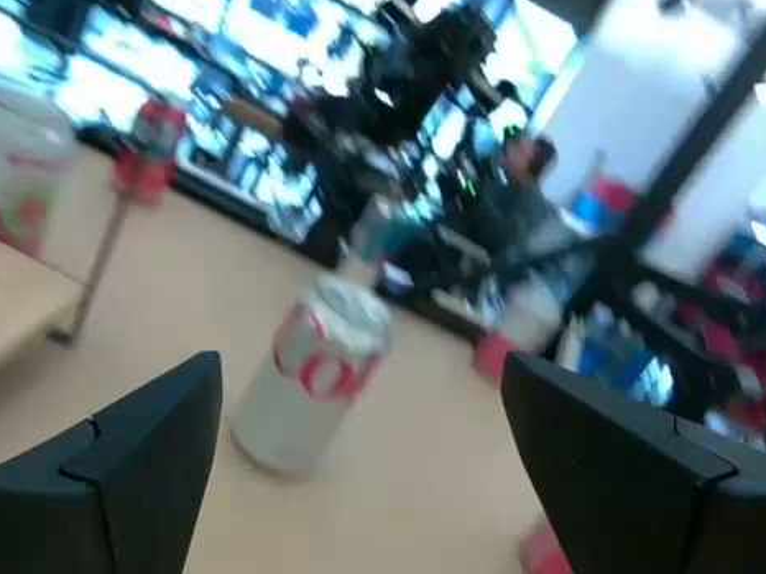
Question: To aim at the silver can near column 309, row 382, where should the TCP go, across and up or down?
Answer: 0.013 metres left and 0.114 metres down.

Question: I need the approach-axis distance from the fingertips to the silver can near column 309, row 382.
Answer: Around 0.193 metres forward.

